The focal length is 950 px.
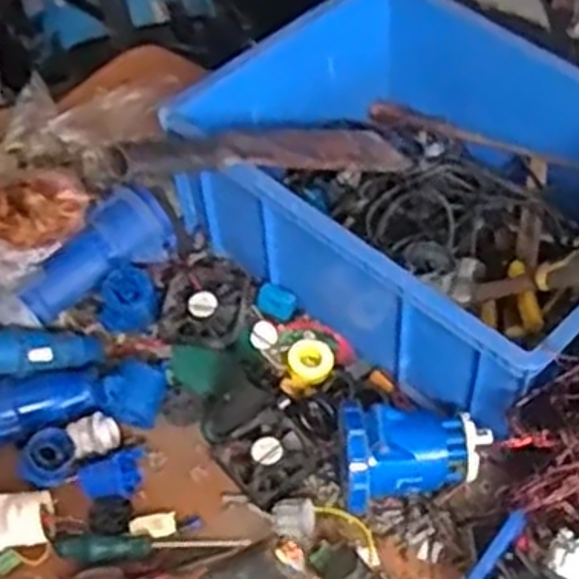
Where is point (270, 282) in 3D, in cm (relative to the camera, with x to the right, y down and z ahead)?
(-1.9, -0.5, 105.4)

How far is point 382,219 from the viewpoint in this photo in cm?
106.3

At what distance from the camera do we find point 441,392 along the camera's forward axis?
0.96m

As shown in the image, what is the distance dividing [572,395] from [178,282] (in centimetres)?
46.2

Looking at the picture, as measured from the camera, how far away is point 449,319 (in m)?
0.84

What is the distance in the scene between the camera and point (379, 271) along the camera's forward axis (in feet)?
2.88

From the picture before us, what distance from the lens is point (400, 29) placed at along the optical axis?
4.025 ft

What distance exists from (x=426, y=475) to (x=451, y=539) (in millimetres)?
76

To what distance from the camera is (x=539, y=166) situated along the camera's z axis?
3.616 feet

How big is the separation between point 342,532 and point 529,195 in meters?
0.44

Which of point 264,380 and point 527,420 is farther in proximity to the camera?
point 264,380

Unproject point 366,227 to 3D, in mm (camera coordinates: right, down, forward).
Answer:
(86, -66, 1066)

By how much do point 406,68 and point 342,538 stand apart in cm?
63.4

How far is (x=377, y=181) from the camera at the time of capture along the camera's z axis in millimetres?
1084

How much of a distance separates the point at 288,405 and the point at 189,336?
138 millimetres

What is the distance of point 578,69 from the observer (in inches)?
44.03

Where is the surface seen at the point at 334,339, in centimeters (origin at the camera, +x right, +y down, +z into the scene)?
(4.9, 5.4, 102.2)

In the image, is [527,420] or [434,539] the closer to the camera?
[527,420]

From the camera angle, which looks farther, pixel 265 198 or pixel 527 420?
pixel 265 198

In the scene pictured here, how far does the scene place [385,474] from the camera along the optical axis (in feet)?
2.82

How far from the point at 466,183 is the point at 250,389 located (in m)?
0.36
